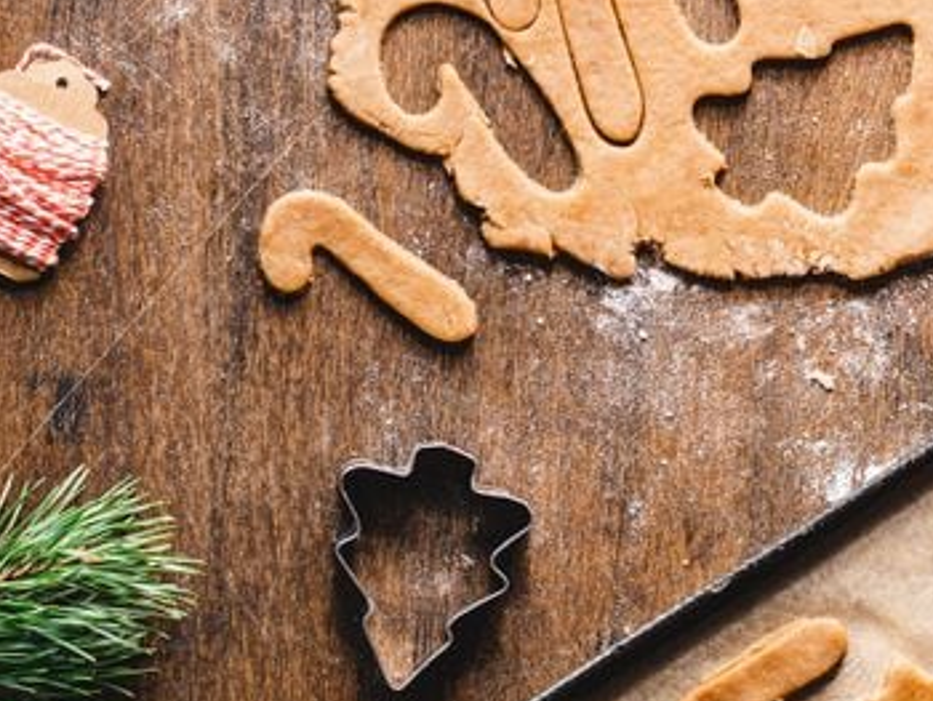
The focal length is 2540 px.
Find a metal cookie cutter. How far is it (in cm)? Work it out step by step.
Pixel: (427, 489)
Endpoints: (401, 691), (443, 443)
Apparent size = √((443 − 401)² + (691 − 443)²) = 252 px
Real size ≈ 7.5 cm
Depth = focal length × real size / apparent size = 2540 × 7.5 / 252 = 75.6 cm
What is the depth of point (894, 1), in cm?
76.5
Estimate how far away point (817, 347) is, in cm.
76.6
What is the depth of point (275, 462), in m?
0.764
